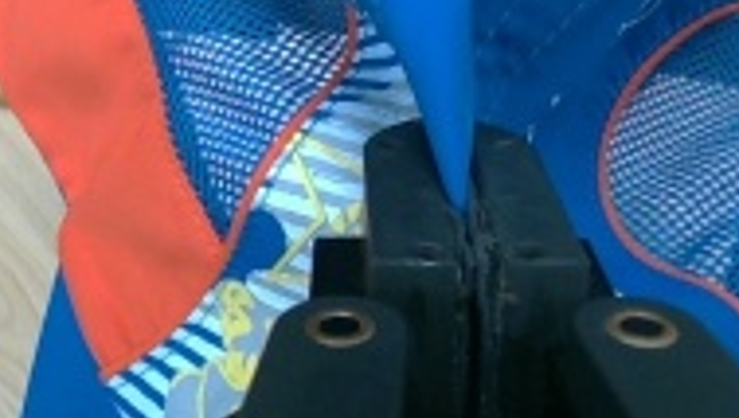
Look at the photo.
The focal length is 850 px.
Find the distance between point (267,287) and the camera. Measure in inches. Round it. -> about 5 inches
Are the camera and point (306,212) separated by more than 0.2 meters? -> no
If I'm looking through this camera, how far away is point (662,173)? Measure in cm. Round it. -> about 15 centimeters
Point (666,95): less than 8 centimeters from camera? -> no
